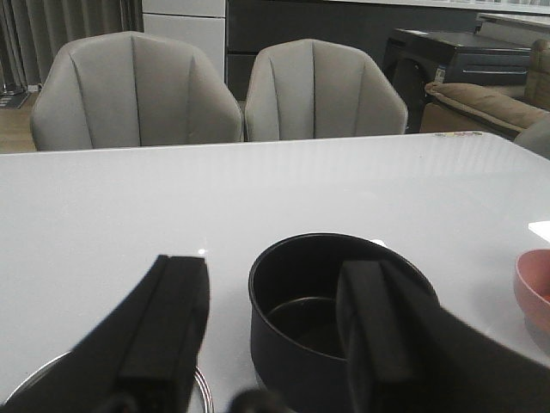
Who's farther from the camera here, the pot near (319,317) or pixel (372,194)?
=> Pixel (372,194)
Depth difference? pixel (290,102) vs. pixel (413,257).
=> 63 cm
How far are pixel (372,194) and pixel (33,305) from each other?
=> 53 cm
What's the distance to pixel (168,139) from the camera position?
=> 114 cm
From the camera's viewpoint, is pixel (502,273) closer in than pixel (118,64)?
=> Yes
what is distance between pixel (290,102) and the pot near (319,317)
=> 84 cm
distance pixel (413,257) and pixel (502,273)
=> 11 cm
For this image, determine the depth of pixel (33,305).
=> 46 cm
